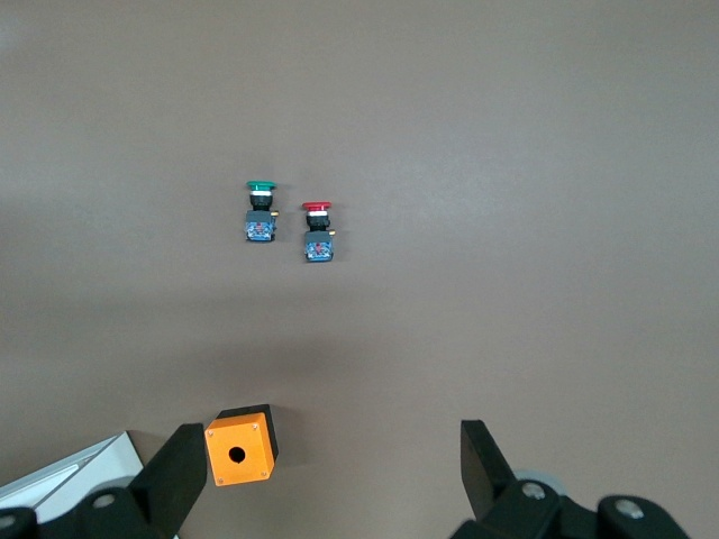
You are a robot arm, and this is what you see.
The spot at (71, 328) has a depth from the camera of 607 mm.
The image puts the red button seen at (317, 230) at a depth of 572 mm.
The green button seen at (260, 209) is at a depth of 570 mm.
